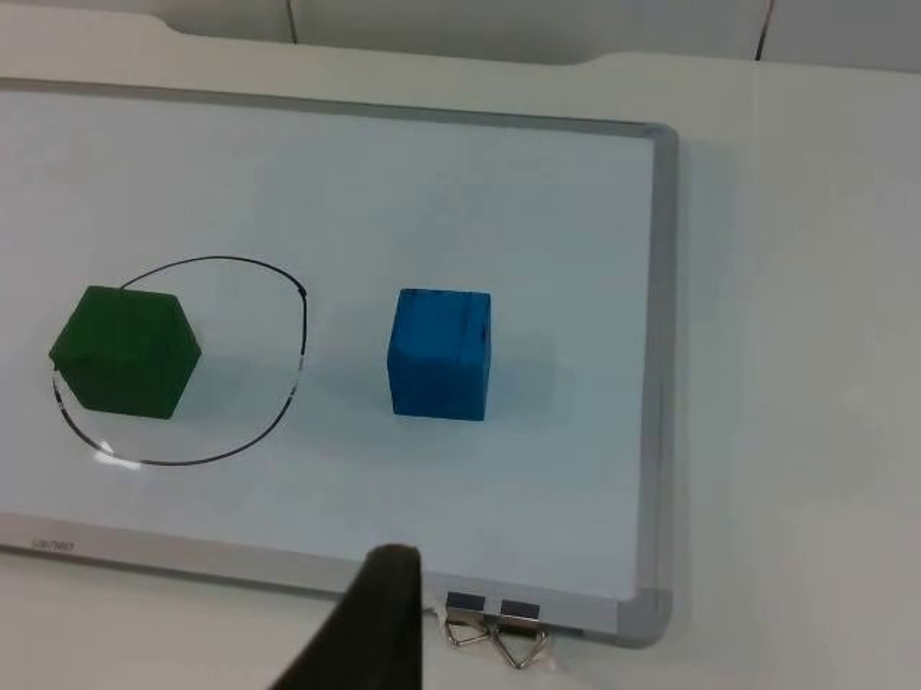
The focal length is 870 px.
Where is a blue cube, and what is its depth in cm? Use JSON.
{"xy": [439, 351], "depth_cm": 43.0}
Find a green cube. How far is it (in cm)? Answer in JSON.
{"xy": [125, 352], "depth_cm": 43.7}
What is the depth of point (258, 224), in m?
0.576
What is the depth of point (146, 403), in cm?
46.0
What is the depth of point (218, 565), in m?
0.418
